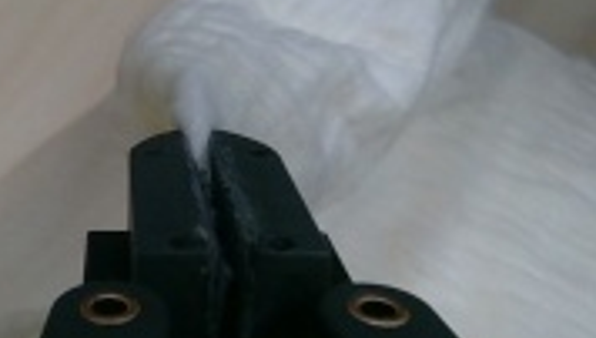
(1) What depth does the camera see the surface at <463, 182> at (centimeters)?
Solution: Approximately 27.1 centimeters.
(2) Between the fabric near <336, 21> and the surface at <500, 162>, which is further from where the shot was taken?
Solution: The surface at <500, 162>.
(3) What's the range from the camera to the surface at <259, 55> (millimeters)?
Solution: Approximately 166 millimeters.
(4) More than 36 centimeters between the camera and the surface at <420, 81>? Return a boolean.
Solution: False
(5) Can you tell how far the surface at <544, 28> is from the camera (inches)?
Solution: Approximately 13.4 inches.
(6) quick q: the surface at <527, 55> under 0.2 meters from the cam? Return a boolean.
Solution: False
